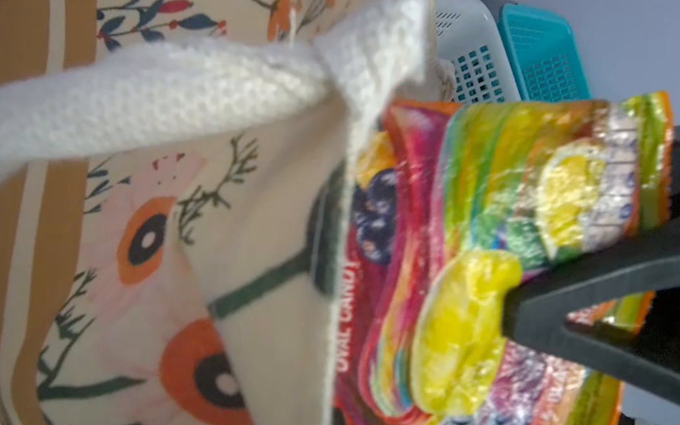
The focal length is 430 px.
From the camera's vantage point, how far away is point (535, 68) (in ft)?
2.524

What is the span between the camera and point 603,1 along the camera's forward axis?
728 millimetres

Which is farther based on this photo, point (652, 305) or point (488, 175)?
point (652, 305)

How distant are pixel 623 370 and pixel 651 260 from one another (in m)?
0.032

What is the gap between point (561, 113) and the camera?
0.361 feet

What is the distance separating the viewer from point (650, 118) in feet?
0.387

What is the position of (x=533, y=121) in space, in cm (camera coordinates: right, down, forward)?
(4.8, -2.2, 11.2)

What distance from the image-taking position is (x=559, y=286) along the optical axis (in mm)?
113

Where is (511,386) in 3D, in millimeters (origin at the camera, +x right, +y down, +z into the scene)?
(45, 43, 122)

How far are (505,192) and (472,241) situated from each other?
14 mm

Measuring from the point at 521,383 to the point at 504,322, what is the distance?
0.063 feet

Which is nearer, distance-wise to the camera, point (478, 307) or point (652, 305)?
point (478, 307)

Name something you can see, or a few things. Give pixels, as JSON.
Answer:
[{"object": "white handles", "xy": [144, 99]}]

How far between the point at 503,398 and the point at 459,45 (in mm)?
507

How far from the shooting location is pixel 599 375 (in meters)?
0.130

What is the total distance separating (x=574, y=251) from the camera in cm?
12.0

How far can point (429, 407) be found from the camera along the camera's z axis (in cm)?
11.4
